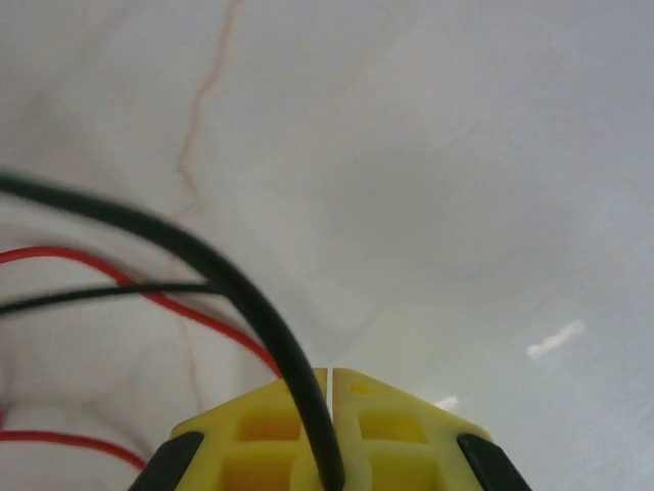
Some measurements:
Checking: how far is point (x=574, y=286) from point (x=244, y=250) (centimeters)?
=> Straight line: 8.8 centimeters.
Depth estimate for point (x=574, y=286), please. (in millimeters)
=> Roughly 102 millimeters from the viewpoint.
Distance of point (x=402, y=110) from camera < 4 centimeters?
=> No.
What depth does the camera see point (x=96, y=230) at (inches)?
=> It's about 4.7 inches away.
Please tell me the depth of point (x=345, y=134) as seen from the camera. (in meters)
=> Depth: 0.105 meters.
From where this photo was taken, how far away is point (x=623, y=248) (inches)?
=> It's 3.9 inches away.
